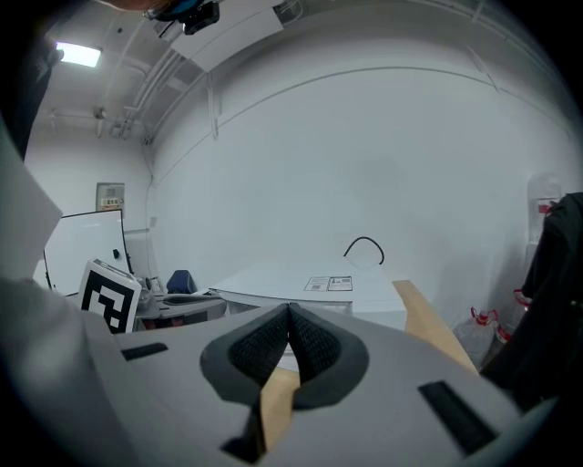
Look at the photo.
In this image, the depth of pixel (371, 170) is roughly 62.0 cm.
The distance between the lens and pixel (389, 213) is 61.3 cm.
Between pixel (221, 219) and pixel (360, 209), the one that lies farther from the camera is pixel (221, 219).
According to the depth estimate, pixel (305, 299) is 22.2 cm from the camera.
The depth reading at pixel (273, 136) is 78.4 cm.
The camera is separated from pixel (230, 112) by 89.2 cm.
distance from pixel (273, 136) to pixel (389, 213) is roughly 83.4 cm
